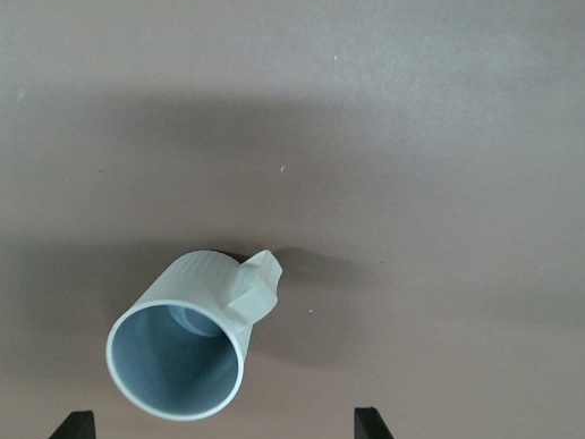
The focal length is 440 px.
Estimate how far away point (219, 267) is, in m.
0.310
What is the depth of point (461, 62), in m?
0.275
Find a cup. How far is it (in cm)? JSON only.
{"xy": [192, 339], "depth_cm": 35.5}
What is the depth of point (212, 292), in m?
0.270
